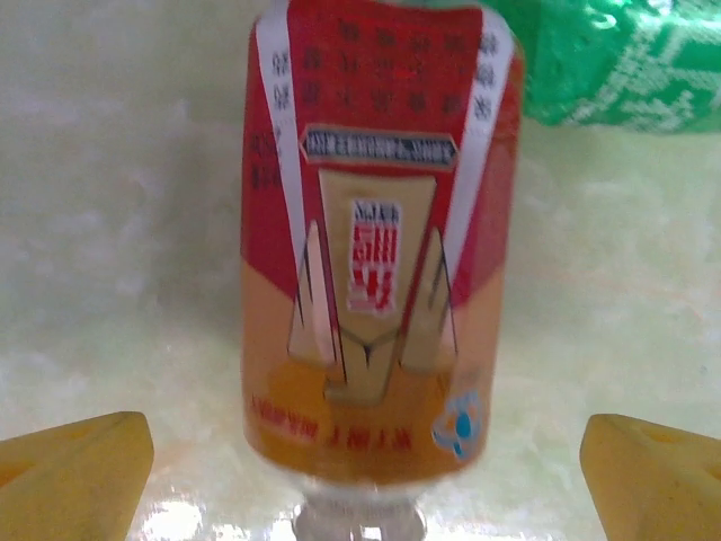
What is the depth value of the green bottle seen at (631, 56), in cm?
9.4 cm

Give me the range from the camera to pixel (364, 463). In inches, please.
3.2 in

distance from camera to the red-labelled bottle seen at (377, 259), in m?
0.079 m

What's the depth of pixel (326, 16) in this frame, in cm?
7.8 cm

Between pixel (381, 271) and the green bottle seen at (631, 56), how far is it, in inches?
2.9 in

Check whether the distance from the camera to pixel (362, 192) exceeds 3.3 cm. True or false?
True

